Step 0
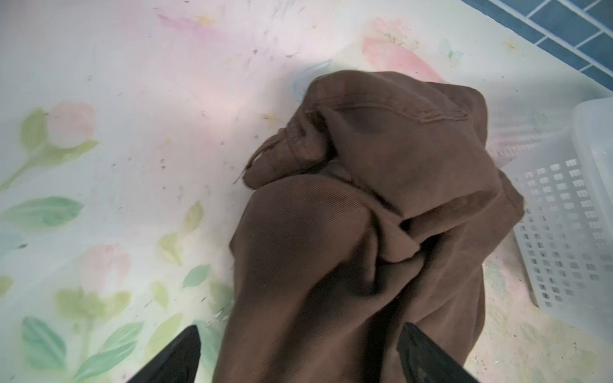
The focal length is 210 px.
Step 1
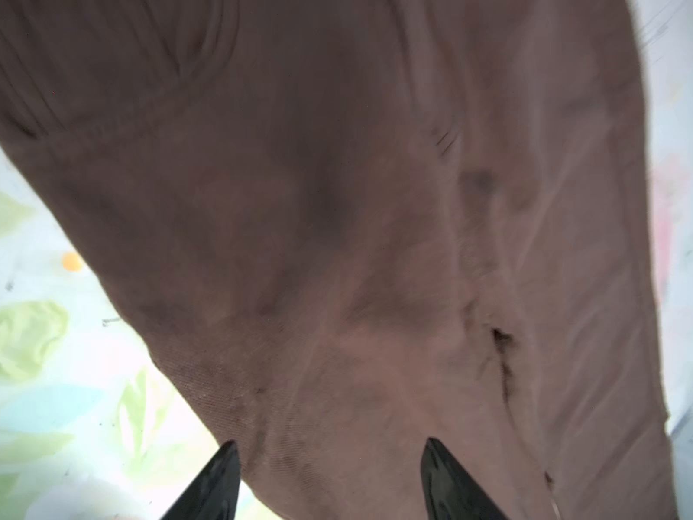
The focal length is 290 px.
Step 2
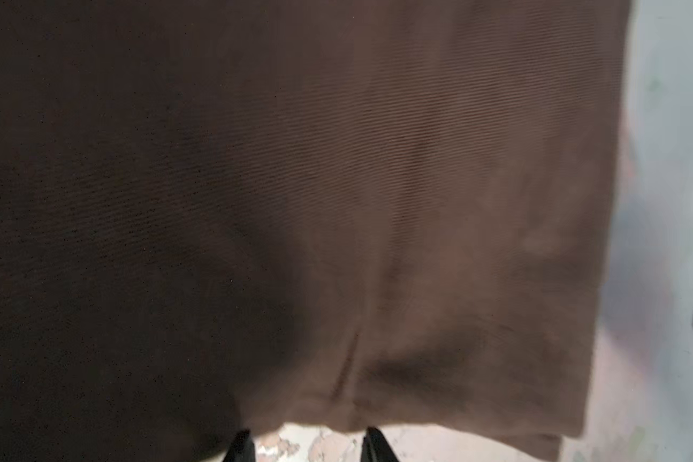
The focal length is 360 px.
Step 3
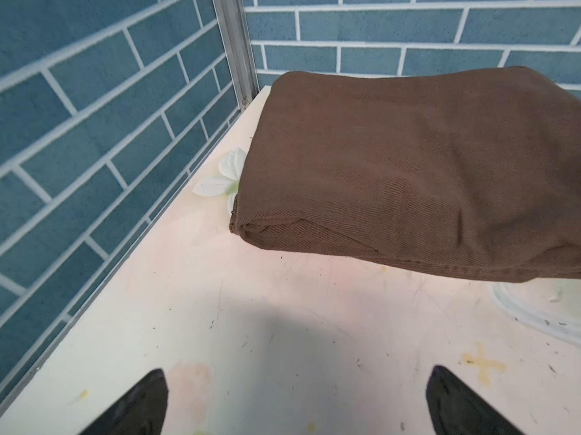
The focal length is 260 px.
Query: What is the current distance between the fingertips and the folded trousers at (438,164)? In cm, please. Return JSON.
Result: {"answer_cm": 21.8}
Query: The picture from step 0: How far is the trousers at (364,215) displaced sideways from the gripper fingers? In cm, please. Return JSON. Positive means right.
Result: {"right_cm": 4.8}
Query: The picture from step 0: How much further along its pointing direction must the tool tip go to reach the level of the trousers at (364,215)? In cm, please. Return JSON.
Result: {"answer_cm": 7.1}
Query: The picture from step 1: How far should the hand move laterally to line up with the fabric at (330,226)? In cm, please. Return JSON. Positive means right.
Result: {"right_cm": 0.2}
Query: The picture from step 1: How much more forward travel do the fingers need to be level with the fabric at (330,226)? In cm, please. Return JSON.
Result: {"answer_cm": 8.7}
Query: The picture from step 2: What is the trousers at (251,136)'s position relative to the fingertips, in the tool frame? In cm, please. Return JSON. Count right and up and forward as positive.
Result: {"right_cm": -1.6, "up_cm": 6.2, "forward_cm": 5.2}
